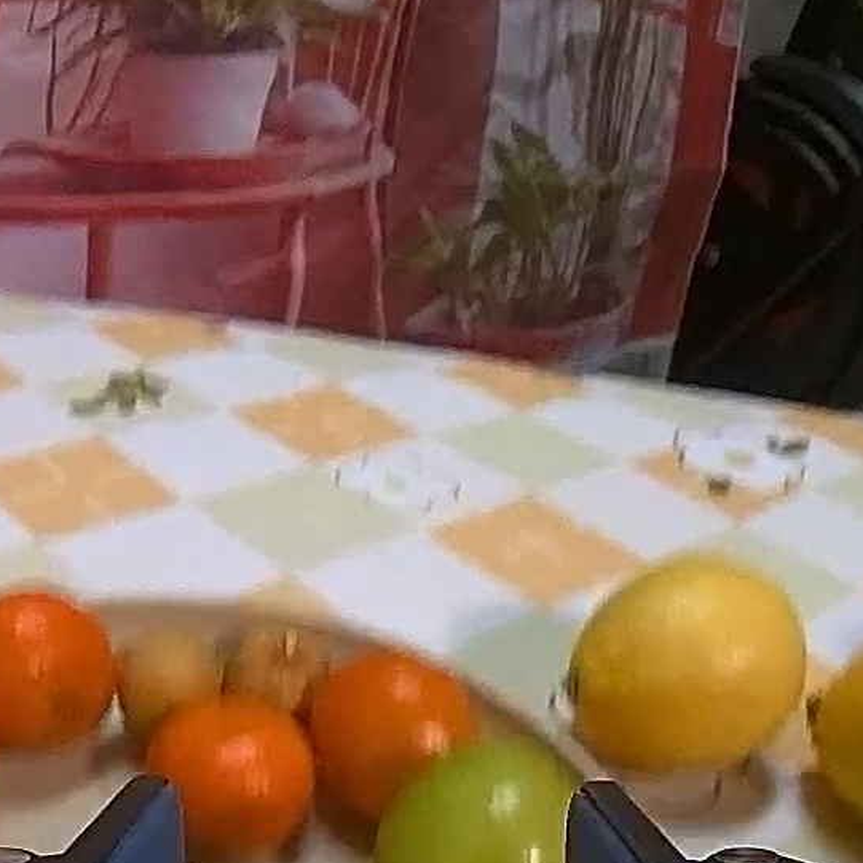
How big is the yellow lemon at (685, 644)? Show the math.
Actual size ≈ 5.2 cm
Edges: (685, 555), (685, 769)
Apparent size = 769 − 555 = 214 px
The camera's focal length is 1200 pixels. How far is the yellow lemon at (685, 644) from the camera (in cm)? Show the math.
Depth = focal length × actual size / apparent size = 1200 × 5.2 / 214 = 29.2 cm
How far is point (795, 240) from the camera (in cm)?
134.8
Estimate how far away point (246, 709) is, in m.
0.25
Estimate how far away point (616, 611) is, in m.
0.28
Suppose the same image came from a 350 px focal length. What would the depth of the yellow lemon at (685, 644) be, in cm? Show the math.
Depth = focal length × actual size / apparent size = 350 × 5.2 / 214 = 8.5 cm
